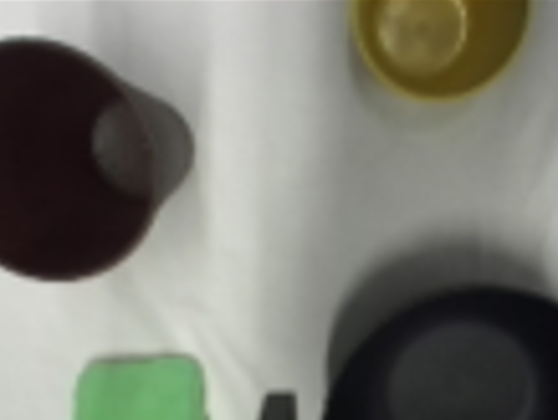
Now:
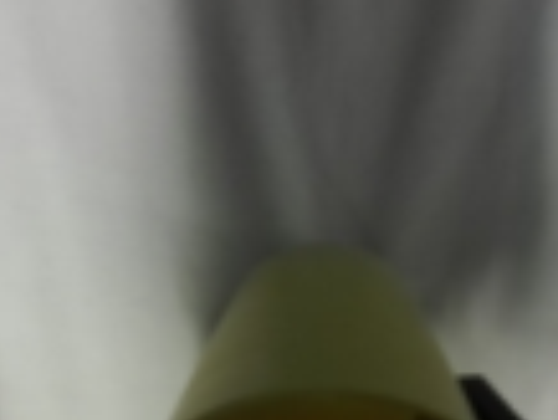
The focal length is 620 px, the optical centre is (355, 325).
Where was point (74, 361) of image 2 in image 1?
[264, 45]
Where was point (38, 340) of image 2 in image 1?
[247, 29]
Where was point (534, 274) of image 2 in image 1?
[536, 33]
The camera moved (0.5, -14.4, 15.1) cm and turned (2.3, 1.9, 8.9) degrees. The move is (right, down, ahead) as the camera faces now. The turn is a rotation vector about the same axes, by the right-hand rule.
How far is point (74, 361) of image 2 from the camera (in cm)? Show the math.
Same point in image 1: (264, 45)
Lens distortion: small
Corrected for the turn = (264, 45) rotated by (-2.3, -1.9, -8.9) degrees = (205, 91)
Shift in y = 91 - 361 = -270 px
Pixels from centre = 91 - 325 = -234 px
Depth = (focal length * move down - pixels from centre * move ahead) / shift = (620 * (-14.4) - (-234) * 15.1) / (-270) = (-8928 - (-3533.4)) / (-270) = -5394.6 / (-270) = 20.0 cm
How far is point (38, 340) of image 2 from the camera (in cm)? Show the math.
Same point in image 1: (247, 29)
Lens distortion: small
Corrected for the turn = (247, 29) rotated by (-2.3, -1.9, -8.9) degrees = (186, 78)
Shift in y = 78 - 340 = -262 px
Pixels from centre = 78 - 325 = -247 px
Depth = (focal length * move down - pixels from centre * move ahead) / shift = (620 * (-14.4) - (-247) * 15.1) / (-262) = (-8928 - (-3729.7)) / (-262) = -5198.3 / (-262) = 19.8 cm
